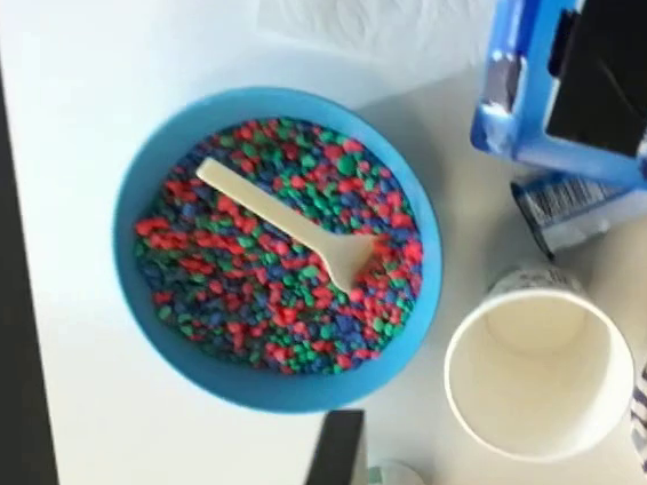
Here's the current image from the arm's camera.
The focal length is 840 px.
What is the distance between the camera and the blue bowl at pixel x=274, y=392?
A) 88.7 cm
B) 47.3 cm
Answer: B
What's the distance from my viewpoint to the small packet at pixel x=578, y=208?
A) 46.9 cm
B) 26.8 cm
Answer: A
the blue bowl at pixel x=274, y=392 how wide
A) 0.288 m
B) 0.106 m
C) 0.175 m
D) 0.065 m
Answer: C
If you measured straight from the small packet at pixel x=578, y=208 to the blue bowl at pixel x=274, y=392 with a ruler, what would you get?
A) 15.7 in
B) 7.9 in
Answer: B
